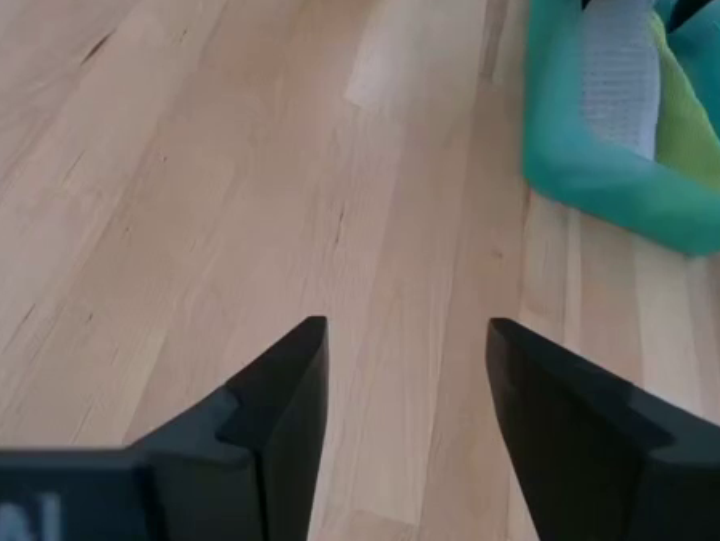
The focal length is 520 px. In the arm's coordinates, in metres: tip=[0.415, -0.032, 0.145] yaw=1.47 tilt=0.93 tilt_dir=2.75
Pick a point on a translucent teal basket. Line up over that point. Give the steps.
Translucent teal basket: pixel (582, 170)
Going straight down, the gripper lands at: (249, 459)
Error right in the picture: about 0.203 m
Error up in the picture: about 0.191 m
Picture right, in the arm's axes = (cos(yaw), sin(yaw)) = (cos(1.47), sin(1.47)) = (0.101, 0.995)
Picture up, in the arm's axes = (-sin(yaw), cos(yaw)) = (-0.995, 0.101)
Move = error right * picture right + error up * picture up = 0.203 * (0.101, 0.995) + 0.191 * (-0.995, 0.101) = (-0.170, 0.221) m
Target = tip + move = (0.415, -0.032) + (-0.170, 0.221) = (0.245, 0.189) m
Distance to move = sqrt((-0.170)^2 + 0.221^2) = 0.279 m
Lined up before the move (within 0.02 m)? 0.279 >= 0.02, so no
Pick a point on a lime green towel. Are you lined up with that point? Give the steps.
Lime green towel: pixel (690, 151)
Going straight down, the gripper lands at: (249, 459)
Error right in the picture: about 0.306 m
Error up in the picture: about 0.230 m
Picture right, in the arm's axes = (cos(yaw), sin(yaw)) = (cos(1.47), sin(1.47)) = (0.101, 0.995)
Picture up, in the arm's axes = (-sin(yaw), cos(yaw)) = (-0.995, 0.101)
Move = error right * picture right + error up * picture up = 0.306 * (0.101, 0.995) + 0.230 * (-0.995, 0.101) = (-0.198, 0.328) m
Target = tip + move = (0.415, -0.032) + (-0.198, 0.328) = (0.217, 0.296) m
Distance to move = sqrt((-0.198)^2 + 0.328^2) = 0.383 m
Lined up (within 0.02 m)? 0.383 >= 0.02, so no
